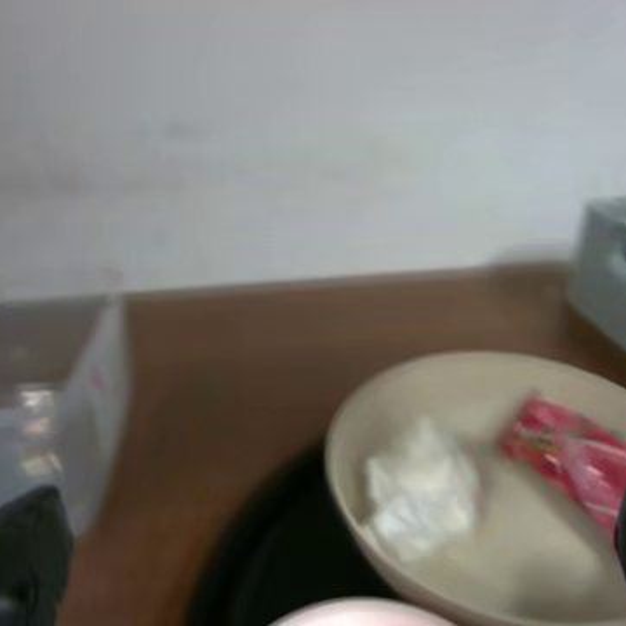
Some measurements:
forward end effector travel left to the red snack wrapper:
208 millimetres
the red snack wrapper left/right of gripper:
right
